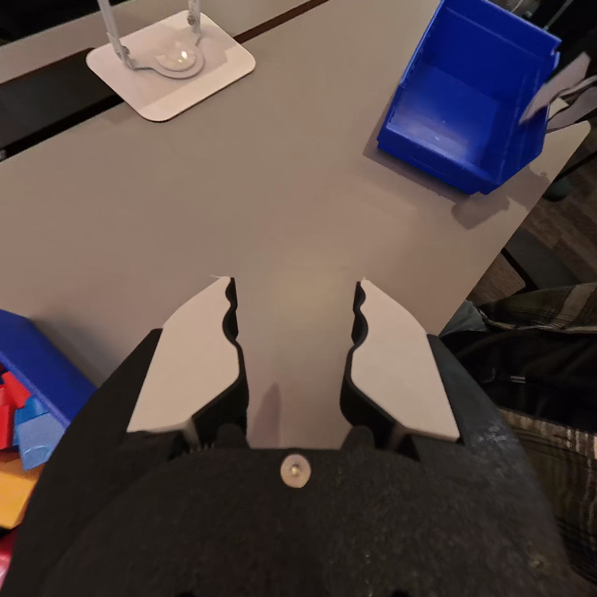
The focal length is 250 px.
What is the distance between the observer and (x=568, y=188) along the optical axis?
1518 millimetres

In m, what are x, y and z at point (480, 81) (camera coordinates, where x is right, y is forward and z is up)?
(0.360, 0.495, 0.429)

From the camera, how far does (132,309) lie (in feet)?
1.002

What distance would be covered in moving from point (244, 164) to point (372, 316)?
1.224ft

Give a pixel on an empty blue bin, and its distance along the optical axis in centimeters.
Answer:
(452,106), 48.2 centimeters

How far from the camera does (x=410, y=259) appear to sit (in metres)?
0.386

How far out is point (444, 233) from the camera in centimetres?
40.8

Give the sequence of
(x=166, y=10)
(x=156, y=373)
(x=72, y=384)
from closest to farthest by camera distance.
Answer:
(x=156, y=373) → (x=72, y=384) → (x=166, y=10)

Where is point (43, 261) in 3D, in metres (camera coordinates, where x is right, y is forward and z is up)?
(-0.309, 0.304, 0.045)

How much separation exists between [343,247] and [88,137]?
0.395 m

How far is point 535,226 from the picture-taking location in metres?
1.445

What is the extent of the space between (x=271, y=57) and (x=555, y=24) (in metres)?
2.062

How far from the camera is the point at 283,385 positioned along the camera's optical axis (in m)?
0.310

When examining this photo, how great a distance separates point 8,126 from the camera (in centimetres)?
34.1

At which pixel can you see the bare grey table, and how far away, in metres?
(226, 193), 0.366 metres

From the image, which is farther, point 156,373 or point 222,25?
point 222,25

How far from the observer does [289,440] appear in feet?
0.966

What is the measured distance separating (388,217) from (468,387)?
37.5 centimetres

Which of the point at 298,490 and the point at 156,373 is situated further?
the point at 156,373
